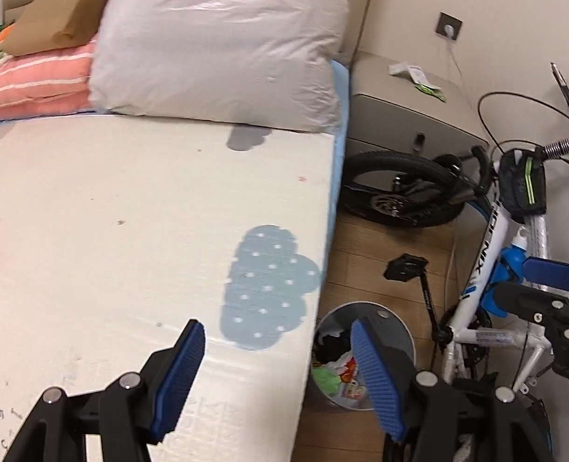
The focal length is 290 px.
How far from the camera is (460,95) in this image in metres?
0.800

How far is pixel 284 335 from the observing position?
11.57 inches

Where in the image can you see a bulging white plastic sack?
[220, 39]

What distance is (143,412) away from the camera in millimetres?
62

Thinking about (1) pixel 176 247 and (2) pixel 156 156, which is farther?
(2) pixel 156 156

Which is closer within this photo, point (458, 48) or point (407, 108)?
point (407, 108)

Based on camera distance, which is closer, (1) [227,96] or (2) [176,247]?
(2) [176,247]

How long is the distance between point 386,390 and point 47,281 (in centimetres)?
42.7

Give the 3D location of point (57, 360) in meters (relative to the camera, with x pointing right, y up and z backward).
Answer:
(-0.279, -0.154, -0.240)

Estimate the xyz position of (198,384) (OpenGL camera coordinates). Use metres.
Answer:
(-0.089, -0.158, -0.255)

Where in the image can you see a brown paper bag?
(62, 11)

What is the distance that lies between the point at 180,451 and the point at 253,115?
0.498m

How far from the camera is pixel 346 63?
801 millimetres

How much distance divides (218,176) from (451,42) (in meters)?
0.974

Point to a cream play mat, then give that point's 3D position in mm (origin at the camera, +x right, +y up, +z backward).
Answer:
[113,239], at (-235, -8, -343)

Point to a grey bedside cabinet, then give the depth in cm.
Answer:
(411,104), 67.7 cm

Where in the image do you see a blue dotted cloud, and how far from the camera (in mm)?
(269, 286), 326 mm

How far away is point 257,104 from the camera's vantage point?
1.462 ft

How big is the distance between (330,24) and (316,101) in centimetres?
15.0

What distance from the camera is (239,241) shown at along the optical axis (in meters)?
0.358

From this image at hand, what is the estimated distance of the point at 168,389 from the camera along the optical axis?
0.071 m

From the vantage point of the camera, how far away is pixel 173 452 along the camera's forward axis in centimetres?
20.9
